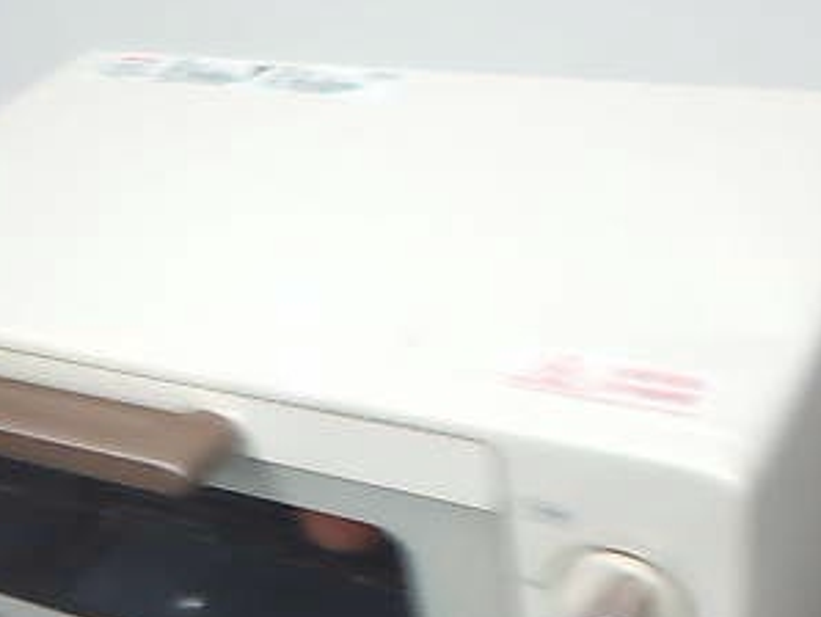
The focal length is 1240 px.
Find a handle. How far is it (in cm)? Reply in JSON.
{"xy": [117, 442], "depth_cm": 34.7}
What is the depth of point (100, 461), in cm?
34.9
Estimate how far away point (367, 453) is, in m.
0.332
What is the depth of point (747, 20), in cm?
68.2
